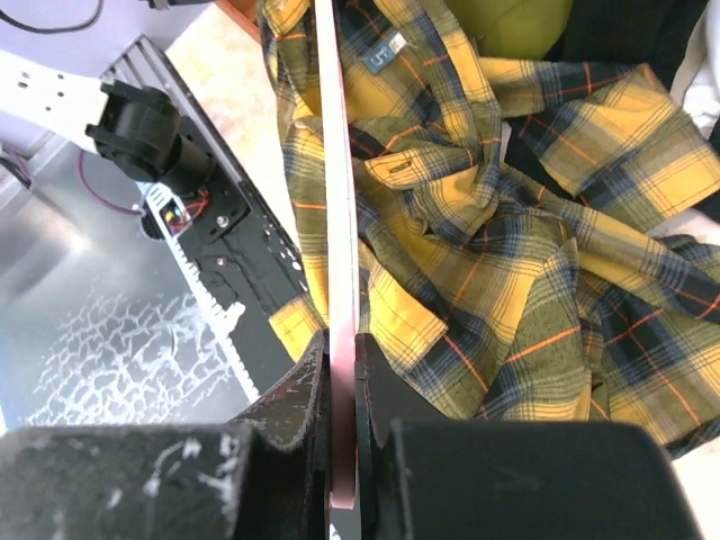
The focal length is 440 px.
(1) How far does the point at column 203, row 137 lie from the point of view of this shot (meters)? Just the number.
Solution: 0.59
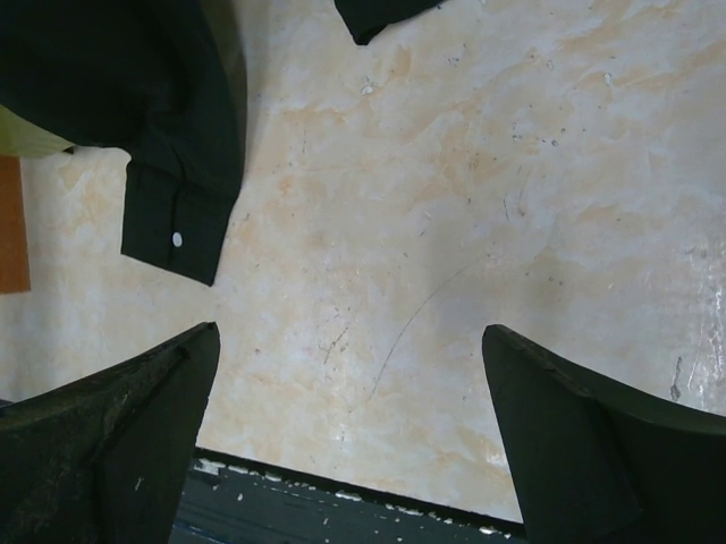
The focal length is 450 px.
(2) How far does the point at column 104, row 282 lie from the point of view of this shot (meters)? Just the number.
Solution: 0.42
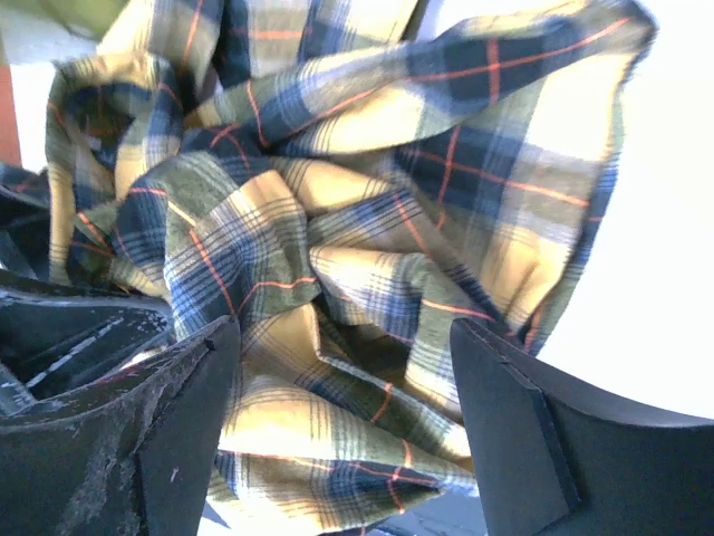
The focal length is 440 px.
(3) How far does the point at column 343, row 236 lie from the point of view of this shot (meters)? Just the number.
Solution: 0.25
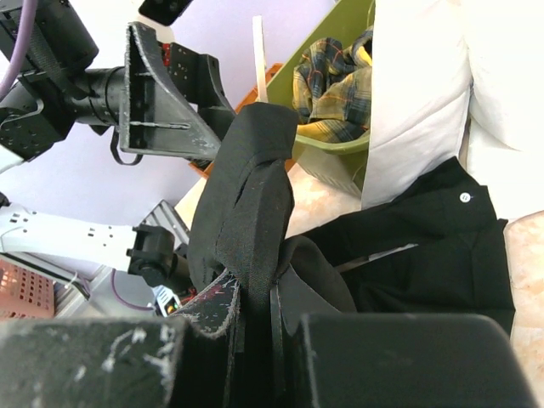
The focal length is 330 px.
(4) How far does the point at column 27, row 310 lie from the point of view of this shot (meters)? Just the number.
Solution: 0.82
